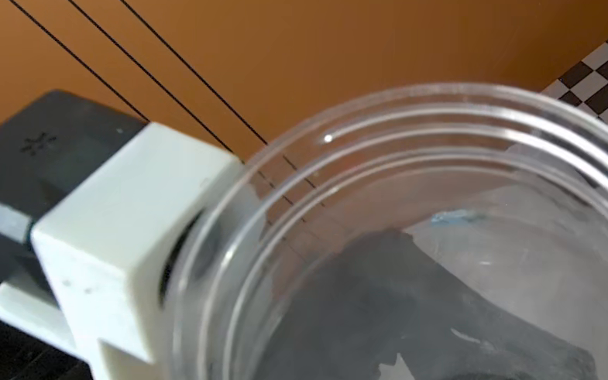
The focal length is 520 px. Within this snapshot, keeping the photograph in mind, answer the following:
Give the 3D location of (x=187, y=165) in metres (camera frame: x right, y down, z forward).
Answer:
(-0.020, -0.005, 0.107)

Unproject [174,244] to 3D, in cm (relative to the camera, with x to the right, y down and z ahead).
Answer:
(-2.1, 0.9, 10.4)

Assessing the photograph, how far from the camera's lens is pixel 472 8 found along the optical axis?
23.12 inches

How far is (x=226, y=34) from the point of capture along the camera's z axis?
0.599 metres

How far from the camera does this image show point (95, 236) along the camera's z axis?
0.098 metres

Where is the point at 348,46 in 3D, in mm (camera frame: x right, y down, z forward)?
(54, -154, 603)

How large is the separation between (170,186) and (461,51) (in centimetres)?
56.9

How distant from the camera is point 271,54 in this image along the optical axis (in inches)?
23.87

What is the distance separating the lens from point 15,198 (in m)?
0.102

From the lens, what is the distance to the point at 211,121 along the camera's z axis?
0.638 meters

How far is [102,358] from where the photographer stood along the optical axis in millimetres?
119

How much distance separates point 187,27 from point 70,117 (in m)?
0.510

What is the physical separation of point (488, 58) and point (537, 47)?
0.069 metres

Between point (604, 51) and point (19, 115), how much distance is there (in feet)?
2.006

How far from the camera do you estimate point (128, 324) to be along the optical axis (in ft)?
0.347

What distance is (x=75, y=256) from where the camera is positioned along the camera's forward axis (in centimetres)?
9.7

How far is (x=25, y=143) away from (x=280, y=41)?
0.513 meters
